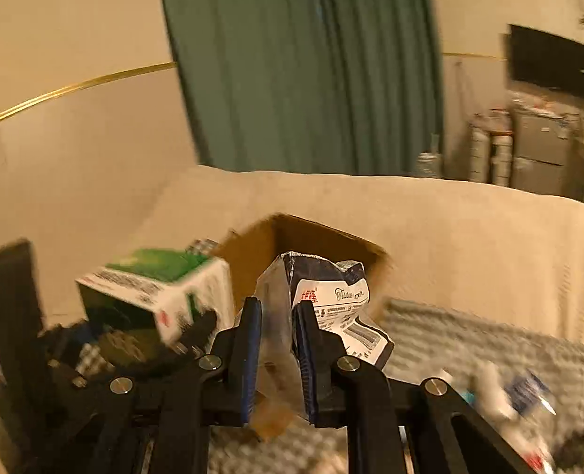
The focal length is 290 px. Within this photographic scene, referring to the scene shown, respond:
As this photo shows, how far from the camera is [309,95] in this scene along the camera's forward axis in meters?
1.884

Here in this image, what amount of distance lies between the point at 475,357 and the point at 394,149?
7.248 ft

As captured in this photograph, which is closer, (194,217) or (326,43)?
(194,217)

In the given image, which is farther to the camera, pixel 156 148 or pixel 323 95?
pixel 323 95

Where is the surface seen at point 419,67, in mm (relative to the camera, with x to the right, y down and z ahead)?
(989, -1280, 1781)

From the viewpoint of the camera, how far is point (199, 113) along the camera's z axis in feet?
3.560

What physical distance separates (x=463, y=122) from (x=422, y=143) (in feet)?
1.334

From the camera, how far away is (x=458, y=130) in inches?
72.47

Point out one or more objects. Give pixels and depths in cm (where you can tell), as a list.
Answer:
- crumpled tissue pack (325, 298)
- cardboard box (307, 241): 46.6 cm

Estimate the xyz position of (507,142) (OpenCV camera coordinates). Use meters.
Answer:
(1.341, -0.569, 1.352)

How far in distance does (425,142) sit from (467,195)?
179.7 centimetres

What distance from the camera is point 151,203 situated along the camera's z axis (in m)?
0.974

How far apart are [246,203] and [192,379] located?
717 mm

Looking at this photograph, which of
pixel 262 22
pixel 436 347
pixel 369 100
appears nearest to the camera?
pixel 436 347

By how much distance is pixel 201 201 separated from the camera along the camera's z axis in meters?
0.830

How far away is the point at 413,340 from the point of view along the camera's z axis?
39.8cm

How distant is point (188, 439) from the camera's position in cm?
4.8

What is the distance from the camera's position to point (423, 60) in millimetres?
1731
